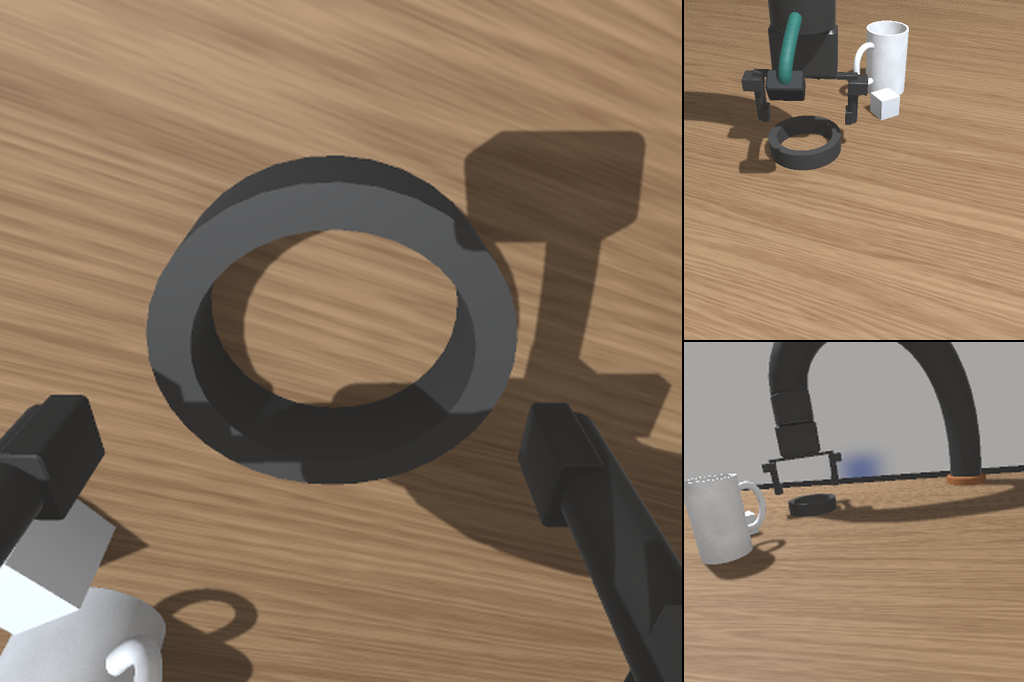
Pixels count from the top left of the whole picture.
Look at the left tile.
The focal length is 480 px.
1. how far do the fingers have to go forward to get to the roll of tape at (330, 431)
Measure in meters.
0.035 meters or so.
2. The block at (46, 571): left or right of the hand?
The answer is left.
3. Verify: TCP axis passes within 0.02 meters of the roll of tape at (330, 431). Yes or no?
No
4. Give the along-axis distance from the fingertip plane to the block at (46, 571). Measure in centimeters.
I'd say 1.7 centimeters.
